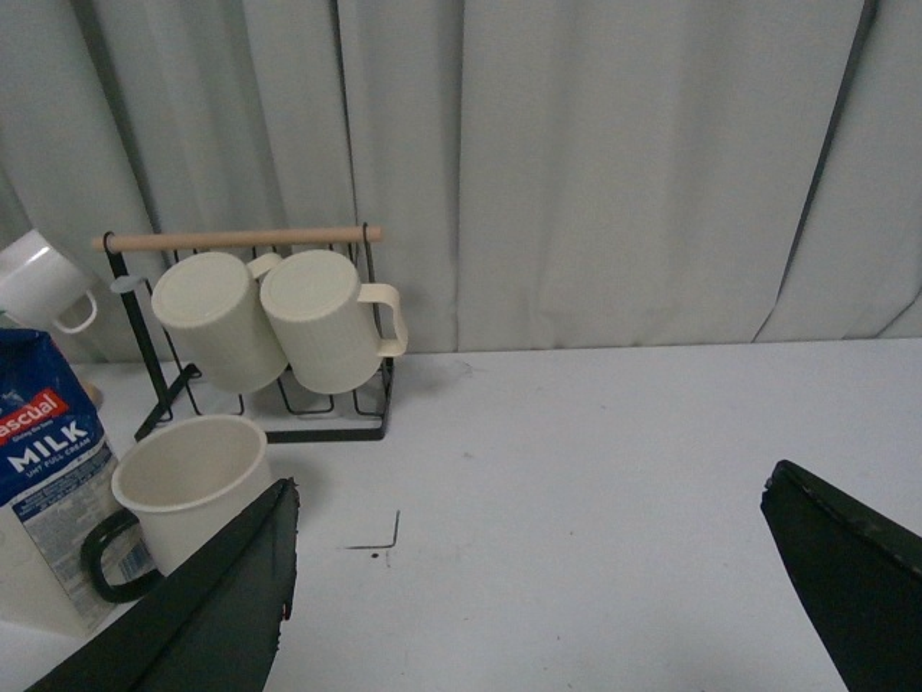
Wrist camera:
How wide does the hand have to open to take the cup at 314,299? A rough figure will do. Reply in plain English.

That'd be about 10cm.

